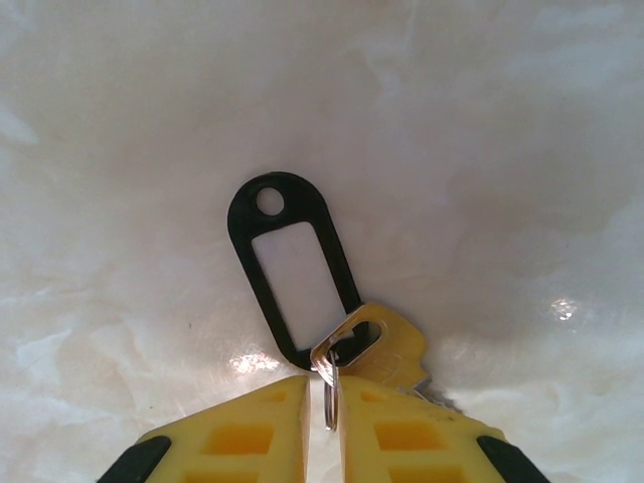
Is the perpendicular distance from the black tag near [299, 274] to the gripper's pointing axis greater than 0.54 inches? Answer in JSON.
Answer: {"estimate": true}
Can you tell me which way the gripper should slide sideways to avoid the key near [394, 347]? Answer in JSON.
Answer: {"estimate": "left"}
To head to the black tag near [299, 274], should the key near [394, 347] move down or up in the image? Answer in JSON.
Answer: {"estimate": "up"}
